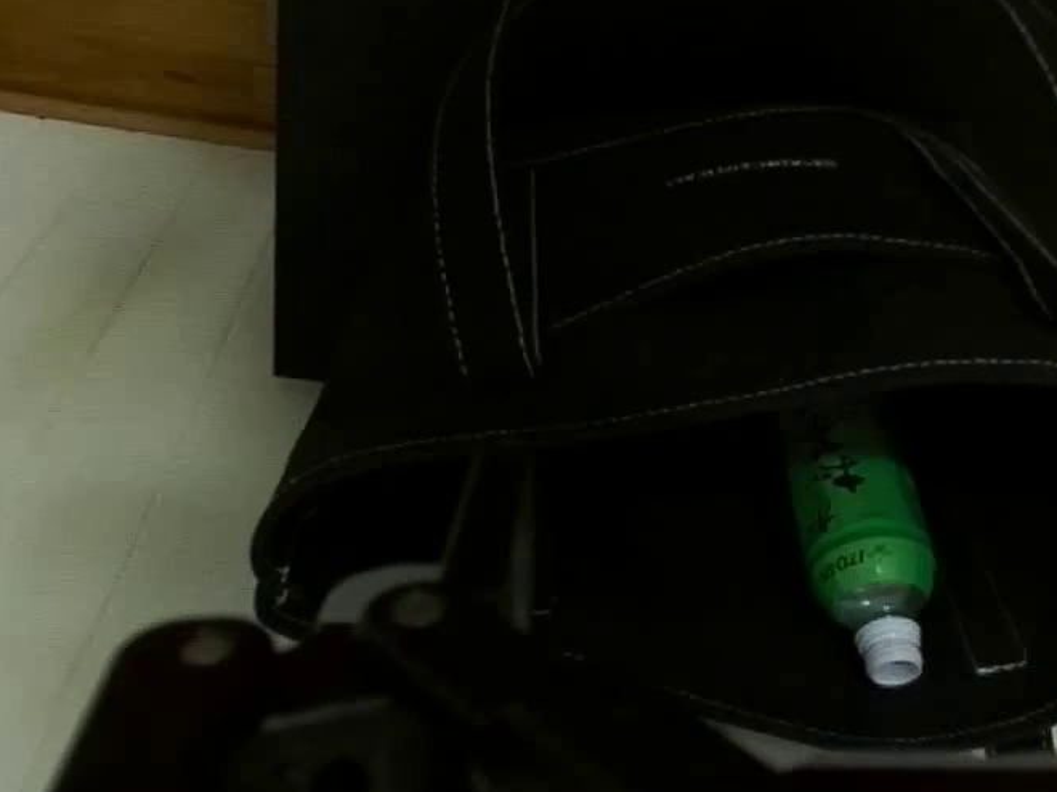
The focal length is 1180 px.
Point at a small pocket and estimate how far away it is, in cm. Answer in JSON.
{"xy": [772, 207], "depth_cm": 54.2}
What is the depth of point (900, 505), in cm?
61.0
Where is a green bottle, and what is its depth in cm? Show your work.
Location: (863, 526)
Edge pixels: (804, 561), (927, 530)
Apparent span = sqrt((927 - 804)^2 + (561 - 530)^2) = 127 px
True span ≈ 6.5 cm
Distance = focal length * true span / apparent span = 1180 * 6.5 / 127 = 60.4 cm
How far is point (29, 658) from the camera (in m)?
0.602
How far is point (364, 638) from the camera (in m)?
0.112
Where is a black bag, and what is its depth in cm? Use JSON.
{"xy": [743, 324], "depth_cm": 48.6}
